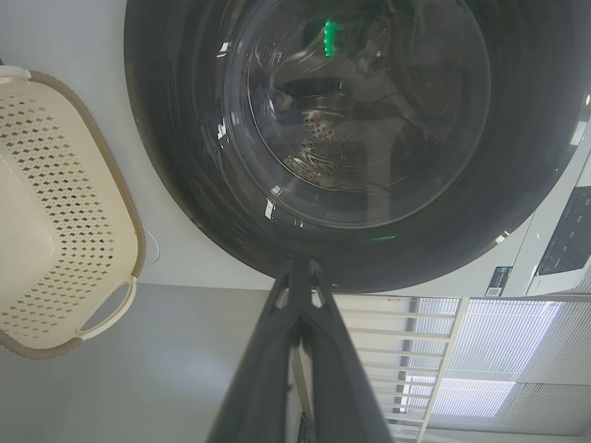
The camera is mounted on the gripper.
Please compare the spot at (412,47) and the spot at (19,380) and say which is nearer to the camera. Use a full sentence.
=> In the depth comparison of the spot at (412,47) and the spot at (19,380), the closer one is the spot at (412,47).
Is the spot at (90,367) located more distant from the camera compared to the spot at (44,231)?
=> yes
Can you estimate how far the spot at (497,264) is from the spot at (44,231)? I need it in mm. Reply in plain English.
=> Straight-line distance, the spot at (44,231) to the spot at (497,264): 678 millimeters.
